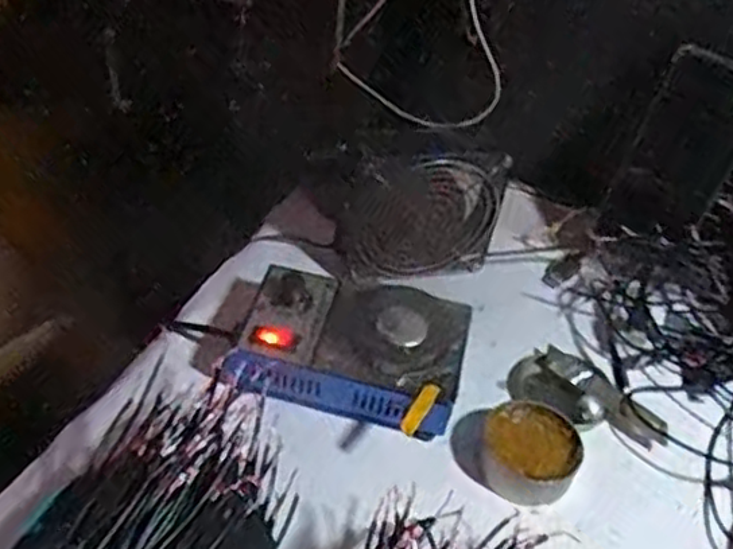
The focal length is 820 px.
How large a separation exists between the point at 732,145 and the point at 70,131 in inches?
22.31

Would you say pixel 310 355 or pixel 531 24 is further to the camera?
pixel 531 24

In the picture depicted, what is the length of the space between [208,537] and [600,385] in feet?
0.99

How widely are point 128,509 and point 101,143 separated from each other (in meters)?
0.45

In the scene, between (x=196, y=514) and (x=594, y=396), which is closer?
(x=196, y=514)

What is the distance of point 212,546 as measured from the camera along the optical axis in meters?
0.42

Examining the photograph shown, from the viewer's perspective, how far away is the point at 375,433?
54.5 cm

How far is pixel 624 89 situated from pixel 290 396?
1.211ft

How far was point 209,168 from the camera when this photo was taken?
86.6 centimetres

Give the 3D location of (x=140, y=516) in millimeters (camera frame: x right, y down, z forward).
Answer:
(-116, 125, 417)

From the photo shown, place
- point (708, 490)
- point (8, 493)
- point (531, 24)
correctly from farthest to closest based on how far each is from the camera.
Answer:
point (531, 24)
point (708, 490)
point (8, 493)

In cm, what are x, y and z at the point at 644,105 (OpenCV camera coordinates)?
(22.1, -13.5, 65.7)

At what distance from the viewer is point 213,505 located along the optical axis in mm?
436

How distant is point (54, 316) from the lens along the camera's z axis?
825 millimetres

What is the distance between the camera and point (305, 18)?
0.76 meters

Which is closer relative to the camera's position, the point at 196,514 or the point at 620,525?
the point at 196,514

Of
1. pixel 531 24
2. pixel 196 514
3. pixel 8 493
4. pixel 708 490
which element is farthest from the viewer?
pixel 531 24

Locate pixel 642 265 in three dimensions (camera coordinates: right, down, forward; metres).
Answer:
(0.218, -0.007, 0.652)

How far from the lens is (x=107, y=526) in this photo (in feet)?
1.34

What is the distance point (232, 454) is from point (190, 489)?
33mm

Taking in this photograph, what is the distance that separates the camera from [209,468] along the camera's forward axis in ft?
1.46

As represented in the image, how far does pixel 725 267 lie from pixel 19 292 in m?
0.64

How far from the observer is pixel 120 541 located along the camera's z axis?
40.5 centimetres
